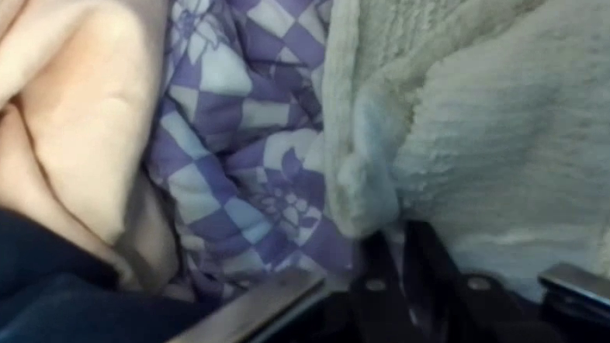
How far does the purple shirt at <261, 118> lie from the point of view of this shot? Answer: Around 17.0 cm.
How far would I have to move to get from pixel <421, 157> to the towel at <524, 126> in a straight line? Answer: Around 2.6 cm.
Which one is closer up, pixel <603, 154> or pixel <147, 177>? Answer: Pixel <603, 154>.
Taking depth into account, what's the distance between pixel <147, 177> and the purple shirt at <261, 118>? Answer: Around 3.7 cm.
How far into the scene is the towel at <524, 126>, counting from the camera? Answer: Around 14.3 cm.
